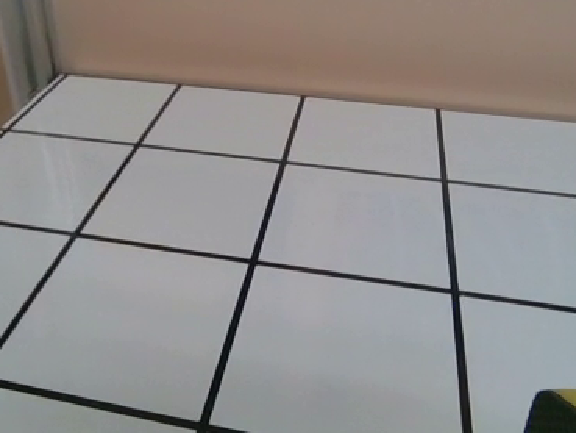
> Going by depth from the camera, is the point at <375, 233> the nearer one relative to the point at <72, 383>? (Y/N)
N
> What distance separates the point at <184, 415> from the camera? Reply in plain English.
From the lens, the point at <184, 415> is about 9.6 in away.
> Say the depth of the point at <554, 61>. Reply in plain English.
Along the camera's viewing axis, the point at <554, 61> is 18.7 in out.
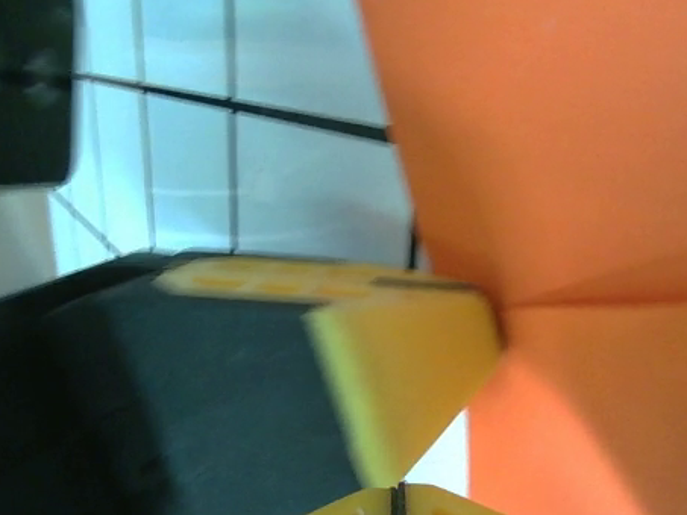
> Going by depth from the camera, is the point at <65, 196> the nearer one relative to the point at <593, 490>? (Y/N)
N
> What distance separates the point at <561, 176> from the camera? Reply in plain English.
From the lens, the point at <561, 176> is about 4.0 in away.
> Say the depth of the point at <207, 405>. Reply in plain English.
Along the camera's viewing axis, the point at <207, 405> is 3.9 in out.
